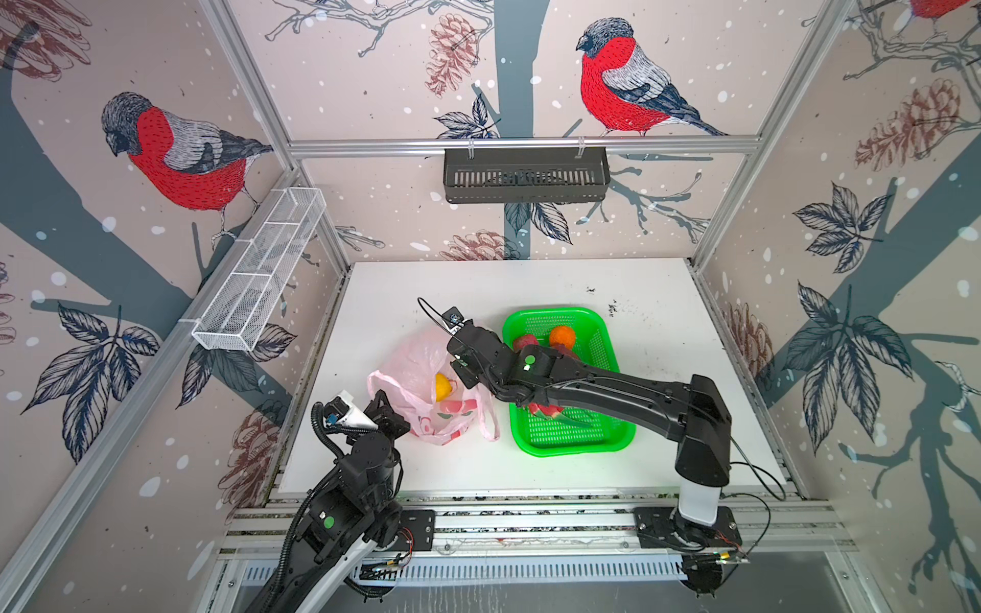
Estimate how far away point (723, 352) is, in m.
1.03
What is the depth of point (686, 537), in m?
0.66
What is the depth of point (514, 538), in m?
0.74
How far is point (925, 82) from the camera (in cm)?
58.4
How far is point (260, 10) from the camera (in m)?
0.76
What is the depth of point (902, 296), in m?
0.62
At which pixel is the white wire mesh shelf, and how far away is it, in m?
(255, 273), 0.797 m
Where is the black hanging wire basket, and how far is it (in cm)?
(500, 175), 110.4 cm
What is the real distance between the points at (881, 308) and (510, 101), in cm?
86.1
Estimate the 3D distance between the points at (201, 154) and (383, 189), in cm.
43.5
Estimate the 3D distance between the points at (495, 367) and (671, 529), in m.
0.53
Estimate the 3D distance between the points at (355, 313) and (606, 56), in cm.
94.7
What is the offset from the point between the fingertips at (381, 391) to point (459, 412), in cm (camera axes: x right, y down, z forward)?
15.2, 6.4, 6.6
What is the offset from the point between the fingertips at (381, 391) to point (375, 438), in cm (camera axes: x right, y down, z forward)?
5.0, 2.4, -18.4
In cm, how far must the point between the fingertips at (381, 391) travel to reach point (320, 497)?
22.5
